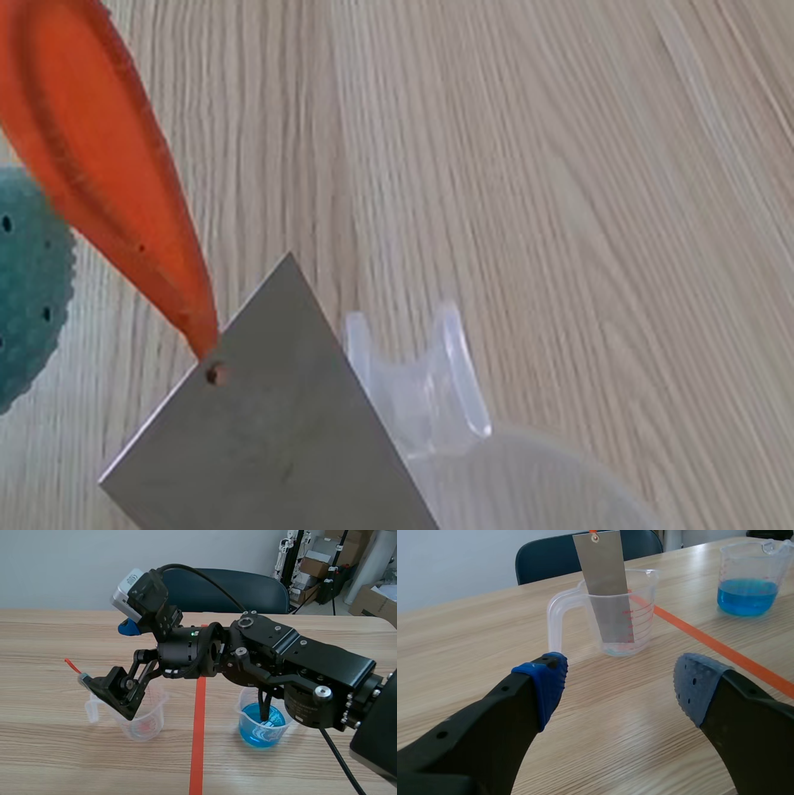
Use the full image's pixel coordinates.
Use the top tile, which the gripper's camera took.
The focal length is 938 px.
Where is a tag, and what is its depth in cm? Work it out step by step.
Pixel: (84, 135)
Edges: (48, 197), (164, 136)
Span in the image = sqrt((164 - 48)**2 + (197 - 136)**2) = 131 px
Real span ~ 1.3 cm
Distance = focal length * real span / span in the image = 938 * 1.3 / 131 = 9.3 cm
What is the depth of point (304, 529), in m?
0.163
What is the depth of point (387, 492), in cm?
18.1
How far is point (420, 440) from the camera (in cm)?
20.0
